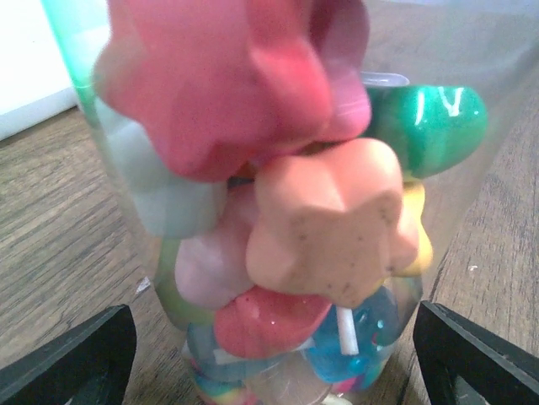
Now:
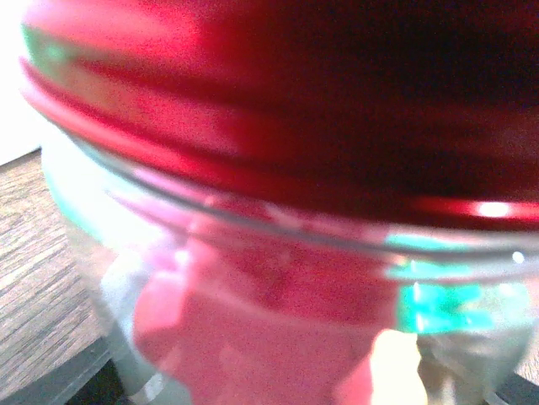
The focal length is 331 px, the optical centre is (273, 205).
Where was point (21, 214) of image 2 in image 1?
[61, 160]
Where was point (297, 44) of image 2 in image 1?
out of view
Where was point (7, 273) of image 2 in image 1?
[51, 207]
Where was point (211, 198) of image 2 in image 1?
hidden
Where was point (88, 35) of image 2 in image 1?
out of view
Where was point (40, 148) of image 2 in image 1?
[74, 105]
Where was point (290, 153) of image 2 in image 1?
hidden
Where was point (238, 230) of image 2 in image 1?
hidden
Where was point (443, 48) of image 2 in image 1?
out of view
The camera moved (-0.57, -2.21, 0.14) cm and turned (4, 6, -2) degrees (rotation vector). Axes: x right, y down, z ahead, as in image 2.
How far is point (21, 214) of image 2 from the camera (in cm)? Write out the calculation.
In image 1: (61, 160)
Lens distortion: small
Without the rotation = (61, 160) rotated by (-4, -6, 2) degrees = (12, 172)
Shift in y = 172 − 214 = -42 px
Pixels from centre = 172 − 205 = -33 px
Depth = (focal length × move down − pixels from centre × move ahead) ÷ shift = (331 × (-2.21) − (-33) × 0.14) ÷ (-42) = (-731.51 − (-4.62)) ÷ (-42) = -726.89 ÷ (-42) = 17.3 cm
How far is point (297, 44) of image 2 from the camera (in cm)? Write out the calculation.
In image 1: out of view, so can't triangulate
Depth ≈ 19.5 cm
